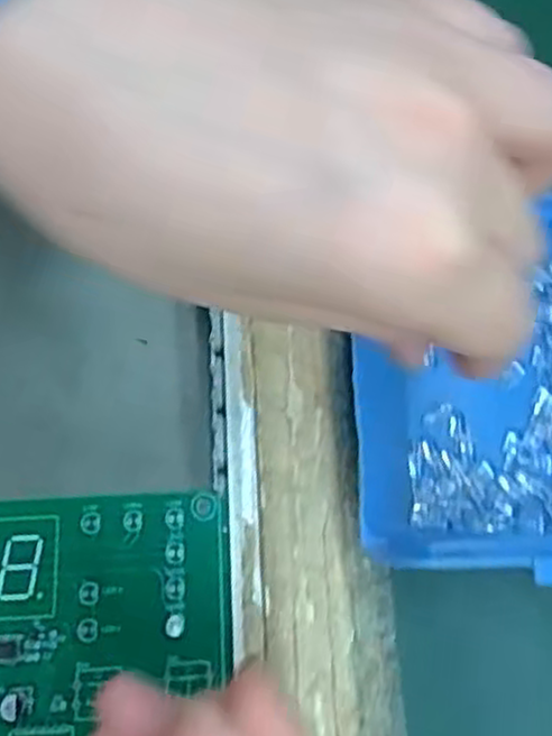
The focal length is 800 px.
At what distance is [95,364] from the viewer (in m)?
0.388

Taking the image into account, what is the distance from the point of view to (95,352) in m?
0.388

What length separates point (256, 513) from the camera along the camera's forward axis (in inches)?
10.39

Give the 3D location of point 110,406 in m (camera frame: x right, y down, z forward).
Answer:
(-0.078, 0.015, 0.387)

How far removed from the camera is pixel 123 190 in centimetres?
13.3

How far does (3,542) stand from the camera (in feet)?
0.870

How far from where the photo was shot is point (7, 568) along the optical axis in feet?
0.866

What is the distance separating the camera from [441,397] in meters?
0.265

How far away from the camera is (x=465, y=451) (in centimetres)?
26.3

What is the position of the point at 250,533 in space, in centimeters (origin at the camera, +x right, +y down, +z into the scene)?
(-0.8, 4.8, 26.3)

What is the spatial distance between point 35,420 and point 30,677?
14.5cm

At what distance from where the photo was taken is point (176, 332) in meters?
0.390

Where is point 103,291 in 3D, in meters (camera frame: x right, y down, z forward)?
(-0.083, -0.040, 0.387)

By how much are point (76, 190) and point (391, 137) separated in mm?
55
